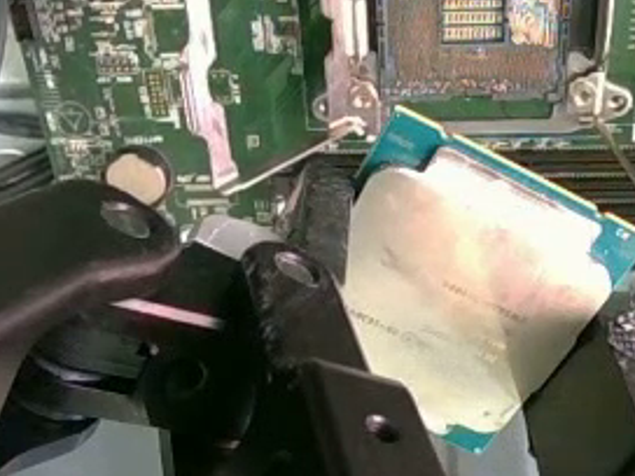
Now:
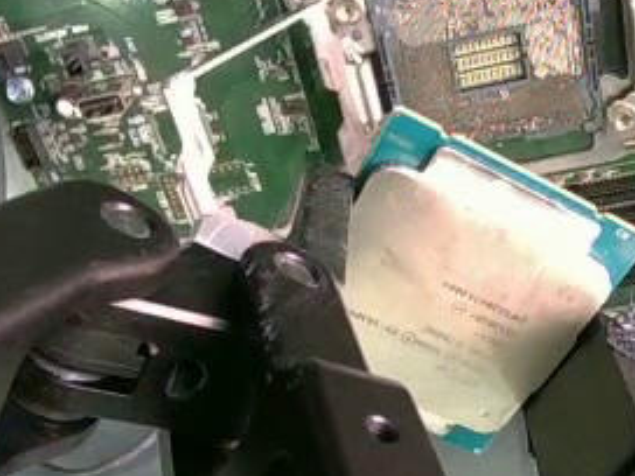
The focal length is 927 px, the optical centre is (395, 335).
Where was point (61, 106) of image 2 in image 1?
out of view
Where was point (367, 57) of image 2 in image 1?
out of view
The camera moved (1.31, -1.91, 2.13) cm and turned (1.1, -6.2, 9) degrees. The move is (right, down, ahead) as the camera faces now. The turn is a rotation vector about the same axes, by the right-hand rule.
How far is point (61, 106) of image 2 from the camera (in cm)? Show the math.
In image 1: out of view, so can't triangulate
Depth by eye ≈ 26.7 cm
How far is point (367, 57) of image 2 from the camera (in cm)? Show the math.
In image 1: out of view, so can't triangulate
Depth by eye ≈ 25.6 cm
